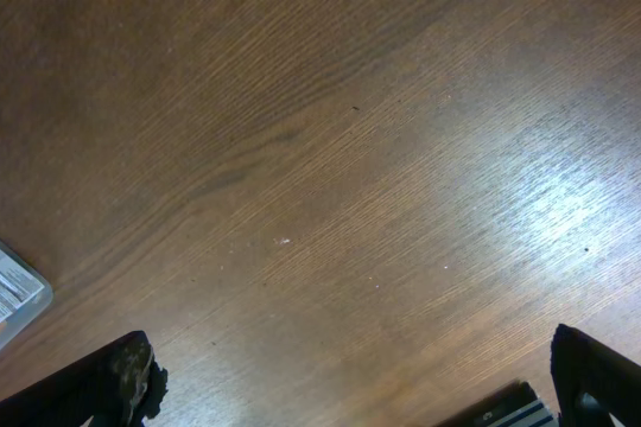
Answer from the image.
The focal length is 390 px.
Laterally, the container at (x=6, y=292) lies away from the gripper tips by 24.3 centimetres left.
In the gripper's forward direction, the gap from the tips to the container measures 15.6 centimetres.
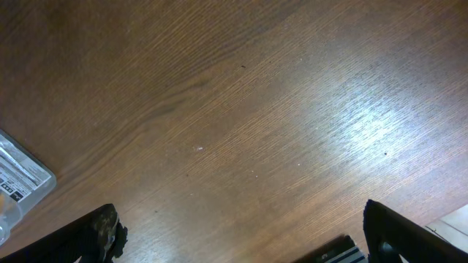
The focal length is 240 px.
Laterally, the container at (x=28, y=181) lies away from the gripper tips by 24.3 centimetres left.
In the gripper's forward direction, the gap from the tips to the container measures 15.5 centimetres.
